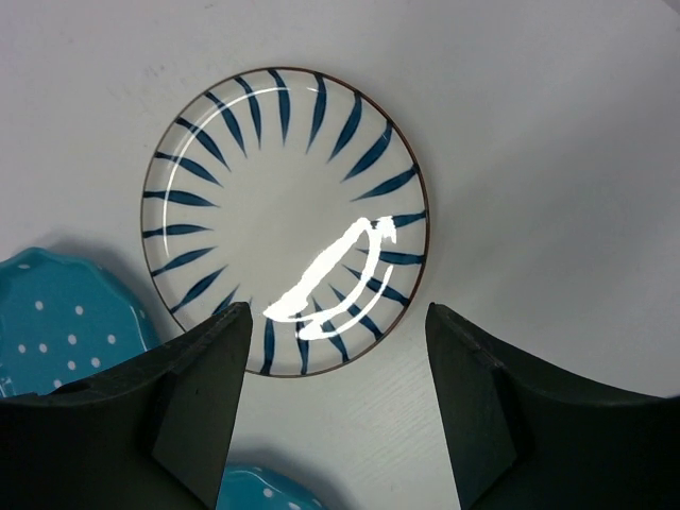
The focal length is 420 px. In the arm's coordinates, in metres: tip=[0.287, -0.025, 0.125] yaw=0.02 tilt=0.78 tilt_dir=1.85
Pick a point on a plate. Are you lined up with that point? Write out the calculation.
Plate: pixel (284, 202)
Spot straight below the gripper: (387, 264)
Offset right in the picture: about -0.069 m
Offset up in the picture: about 0.040 m
Picture right, in the arm's axes = (cos(yaw), sin(yaw)) = (cos(0.02), sin(0.02)) = (1.000, 0.020)
Picture up, in the arm's axes = (-sin(yaw), cos(yaw)) = (-0.020, 1.000)
Move = offset right * picture right + offset up * picture up = -0.069 * (1.000, 0.020) + 0.040 * (-0.020, 1.000) = (-0.070, 0.039) m
Goal = tip + move = (0.287, -0.025) + (-0.070, 0.039) = (0.217, 0.014) m
Distance to move = sqrt((-0.070)^2 + 0.039^2) = 0.080 m
Lined up (within 0.02 m)? 0.080 >= 0.02, so no
